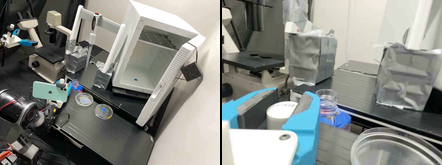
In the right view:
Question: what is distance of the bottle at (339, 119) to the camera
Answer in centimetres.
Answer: 23.5 cm.

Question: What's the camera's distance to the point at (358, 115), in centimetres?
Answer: 26.5 cm.

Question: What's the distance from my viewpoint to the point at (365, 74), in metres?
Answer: 0.545 m.

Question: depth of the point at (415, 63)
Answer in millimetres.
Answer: 269 mm.

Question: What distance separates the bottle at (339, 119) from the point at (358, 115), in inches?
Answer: 1.8 in.

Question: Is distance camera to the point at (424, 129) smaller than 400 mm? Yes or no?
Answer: Yes.

